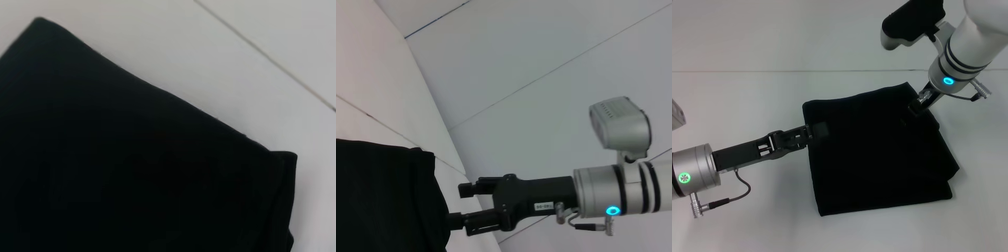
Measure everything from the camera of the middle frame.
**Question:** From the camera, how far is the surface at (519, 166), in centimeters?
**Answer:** 88.7 centimeters

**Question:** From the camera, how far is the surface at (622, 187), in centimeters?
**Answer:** 38.2 centimeters

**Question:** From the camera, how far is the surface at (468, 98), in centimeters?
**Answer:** 98.4 centimeters

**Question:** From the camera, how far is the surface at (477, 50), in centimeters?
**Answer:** 102.4 centimeters

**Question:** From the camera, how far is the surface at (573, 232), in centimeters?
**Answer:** 80.6 centimeters

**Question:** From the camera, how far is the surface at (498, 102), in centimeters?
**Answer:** 95.9 centimeters

